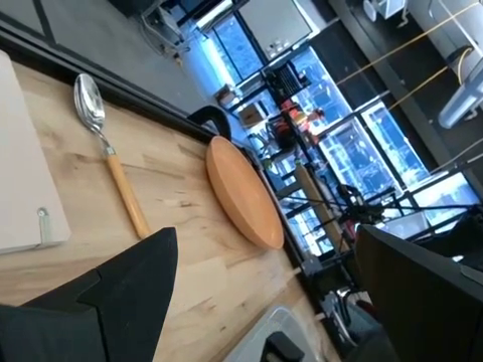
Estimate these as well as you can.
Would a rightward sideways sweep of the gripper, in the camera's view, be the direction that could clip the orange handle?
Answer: no
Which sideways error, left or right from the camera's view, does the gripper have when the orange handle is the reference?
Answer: right
